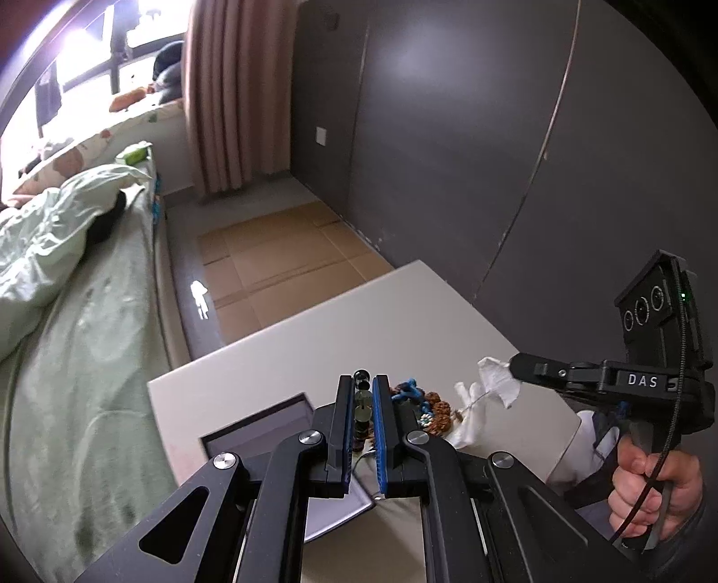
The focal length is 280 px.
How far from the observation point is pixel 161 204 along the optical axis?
3.005ft

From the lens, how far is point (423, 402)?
256 mm

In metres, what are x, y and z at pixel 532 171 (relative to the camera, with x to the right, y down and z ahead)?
(0.384, -0.316, 0.474)

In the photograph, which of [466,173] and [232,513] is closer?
[232,513]

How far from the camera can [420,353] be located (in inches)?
12.67

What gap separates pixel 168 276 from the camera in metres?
0.69

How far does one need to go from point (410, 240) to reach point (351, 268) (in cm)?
24.9

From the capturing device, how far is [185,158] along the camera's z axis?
110.3 cm

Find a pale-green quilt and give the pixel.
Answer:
(67, 278)

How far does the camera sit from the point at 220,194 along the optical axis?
1343 mm

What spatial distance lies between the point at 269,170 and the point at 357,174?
2.295 feet

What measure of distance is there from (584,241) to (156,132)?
1.77 m

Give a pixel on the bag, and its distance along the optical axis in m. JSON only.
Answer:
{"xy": [496, 379], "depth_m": 0.179}

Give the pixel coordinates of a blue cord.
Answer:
(420,397)

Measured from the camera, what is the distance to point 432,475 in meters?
0.06

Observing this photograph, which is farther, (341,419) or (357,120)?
(357,120)

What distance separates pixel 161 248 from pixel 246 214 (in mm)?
605

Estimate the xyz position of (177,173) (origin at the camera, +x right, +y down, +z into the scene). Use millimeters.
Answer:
(-1011, -764, 1134)

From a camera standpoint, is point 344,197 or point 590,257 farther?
point 344,197

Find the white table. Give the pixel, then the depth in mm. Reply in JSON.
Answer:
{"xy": [341, 337], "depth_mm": 327}

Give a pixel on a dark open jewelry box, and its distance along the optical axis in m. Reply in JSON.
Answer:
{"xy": [265, 431], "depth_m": 0.218}

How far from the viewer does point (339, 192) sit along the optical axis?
118.2 centimetres
